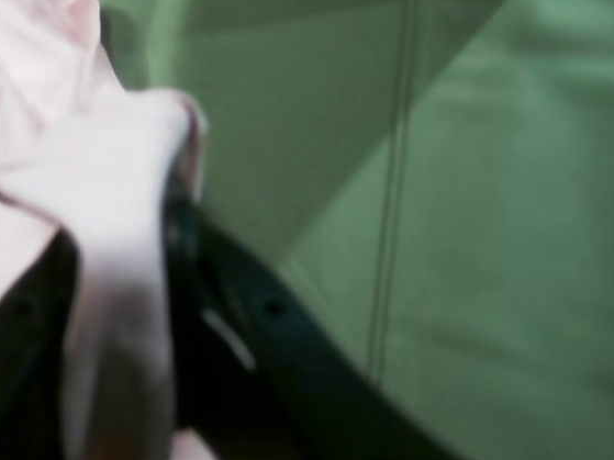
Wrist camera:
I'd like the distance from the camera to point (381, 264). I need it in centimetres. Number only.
29.3
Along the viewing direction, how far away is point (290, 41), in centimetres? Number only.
33.5
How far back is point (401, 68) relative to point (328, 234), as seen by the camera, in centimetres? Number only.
4.6
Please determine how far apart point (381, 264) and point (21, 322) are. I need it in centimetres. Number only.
22.9
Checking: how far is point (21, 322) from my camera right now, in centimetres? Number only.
7.5
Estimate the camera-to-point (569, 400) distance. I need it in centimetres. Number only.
28.4
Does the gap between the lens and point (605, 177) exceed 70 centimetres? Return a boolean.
false
